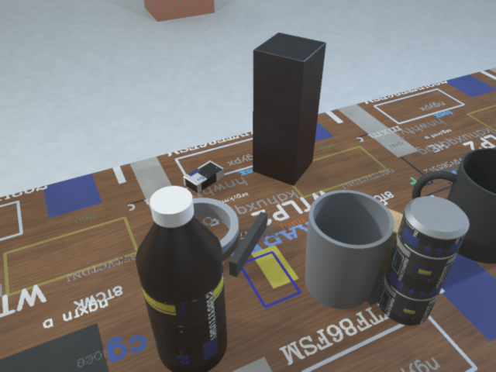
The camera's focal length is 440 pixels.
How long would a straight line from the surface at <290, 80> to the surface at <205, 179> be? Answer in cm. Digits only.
17.9

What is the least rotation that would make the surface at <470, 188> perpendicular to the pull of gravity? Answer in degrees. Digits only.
90

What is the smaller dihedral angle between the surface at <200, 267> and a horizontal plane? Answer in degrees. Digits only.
61

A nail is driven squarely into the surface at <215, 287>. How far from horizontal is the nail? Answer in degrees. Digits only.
0

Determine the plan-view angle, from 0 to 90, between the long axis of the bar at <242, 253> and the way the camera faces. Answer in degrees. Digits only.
25

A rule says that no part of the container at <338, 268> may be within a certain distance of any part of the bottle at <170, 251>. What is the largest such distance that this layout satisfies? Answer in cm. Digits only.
9.7

